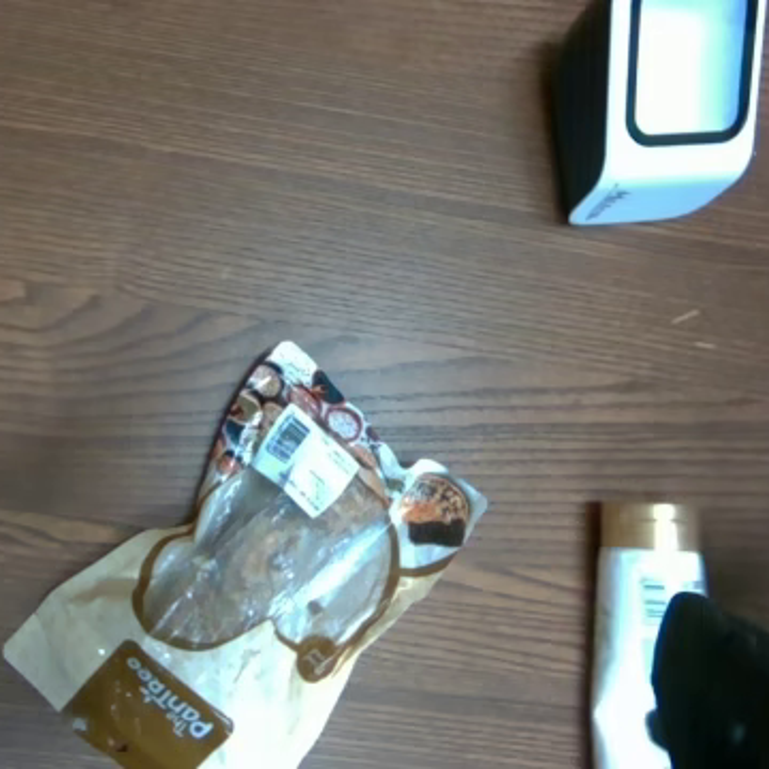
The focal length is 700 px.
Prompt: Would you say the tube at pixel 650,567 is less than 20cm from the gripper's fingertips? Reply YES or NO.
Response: NO

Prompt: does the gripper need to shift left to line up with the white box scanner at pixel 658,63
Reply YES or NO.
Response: NO

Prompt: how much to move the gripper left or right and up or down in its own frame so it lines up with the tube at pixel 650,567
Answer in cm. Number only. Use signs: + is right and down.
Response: (19.9, 17.9)

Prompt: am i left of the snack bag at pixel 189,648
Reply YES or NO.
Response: NO

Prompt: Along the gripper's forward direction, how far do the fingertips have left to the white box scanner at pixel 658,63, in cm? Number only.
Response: 32.7

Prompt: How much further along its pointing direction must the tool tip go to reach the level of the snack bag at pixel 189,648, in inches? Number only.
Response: 7.1

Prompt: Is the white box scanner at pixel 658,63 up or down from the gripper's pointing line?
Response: up

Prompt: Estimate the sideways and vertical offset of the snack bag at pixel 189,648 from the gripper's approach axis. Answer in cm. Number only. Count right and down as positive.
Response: (-4.6, 19.5)

